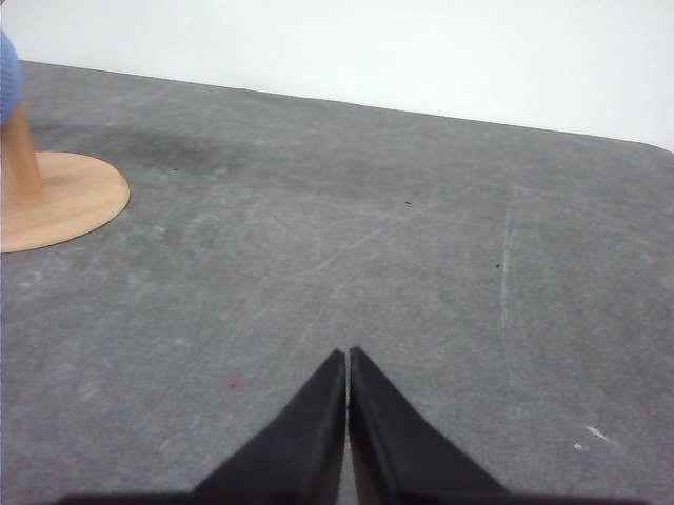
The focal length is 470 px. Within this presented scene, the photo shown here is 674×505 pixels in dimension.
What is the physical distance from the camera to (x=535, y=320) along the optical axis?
328 mm

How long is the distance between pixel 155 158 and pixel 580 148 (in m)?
0.529

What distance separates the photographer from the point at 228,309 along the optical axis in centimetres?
30.4

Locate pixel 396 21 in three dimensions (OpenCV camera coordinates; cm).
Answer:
(6.7, -30.7, 63.8)

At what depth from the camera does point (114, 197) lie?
390mm

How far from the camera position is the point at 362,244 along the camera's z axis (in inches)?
15.18

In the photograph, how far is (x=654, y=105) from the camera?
660 mm

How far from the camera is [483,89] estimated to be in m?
0.673

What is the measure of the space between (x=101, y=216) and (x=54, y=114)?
265mm

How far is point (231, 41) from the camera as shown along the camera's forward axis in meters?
0.673

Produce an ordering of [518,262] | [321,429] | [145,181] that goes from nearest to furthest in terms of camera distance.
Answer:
[321,429] < [518,262] < [145,181]

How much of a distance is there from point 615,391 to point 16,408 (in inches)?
12.65

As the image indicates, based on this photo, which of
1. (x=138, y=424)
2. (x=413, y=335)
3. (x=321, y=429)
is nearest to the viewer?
(x=321, y=429)

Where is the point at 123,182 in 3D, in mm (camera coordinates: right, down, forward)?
(-193, -60, 415)

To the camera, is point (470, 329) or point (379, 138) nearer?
point (470, 329)

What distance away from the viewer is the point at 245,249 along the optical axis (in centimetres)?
36.2

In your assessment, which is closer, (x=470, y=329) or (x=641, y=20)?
(x=470, y=329)

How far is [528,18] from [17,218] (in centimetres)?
61.4

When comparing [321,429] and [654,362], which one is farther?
[654,362]

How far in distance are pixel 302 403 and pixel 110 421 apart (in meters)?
0.179

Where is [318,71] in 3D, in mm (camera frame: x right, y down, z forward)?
(-39, -258, 682)

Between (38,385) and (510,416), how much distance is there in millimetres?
246

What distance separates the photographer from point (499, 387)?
274 millimetres
